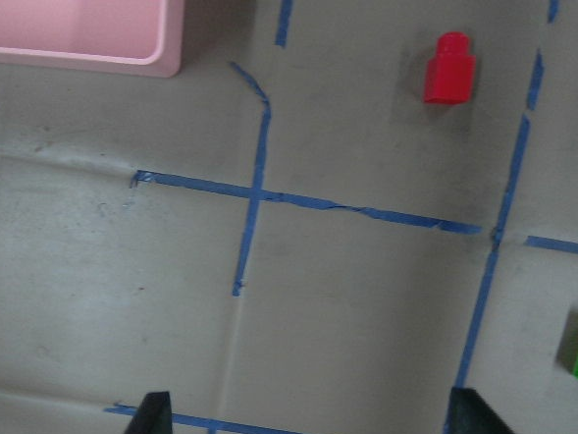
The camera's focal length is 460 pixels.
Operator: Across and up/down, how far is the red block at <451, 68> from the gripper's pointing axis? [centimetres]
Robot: 13.9 right; 17.4 up
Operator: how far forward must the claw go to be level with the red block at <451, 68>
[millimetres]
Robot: 249
